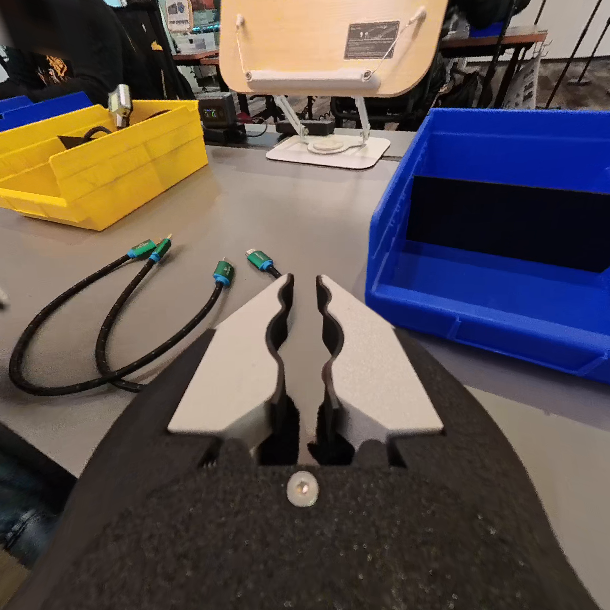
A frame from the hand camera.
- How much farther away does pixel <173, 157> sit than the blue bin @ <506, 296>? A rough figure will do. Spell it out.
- twenty-two centimetres
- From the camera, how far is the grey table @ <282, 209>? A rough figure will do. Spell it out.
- forty centimetres
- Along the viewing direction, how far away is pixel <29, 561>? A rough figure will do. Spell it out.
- twenty centimetres
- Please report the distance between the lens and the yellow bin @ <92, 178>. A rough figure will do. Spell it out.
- thirty-six centimetres
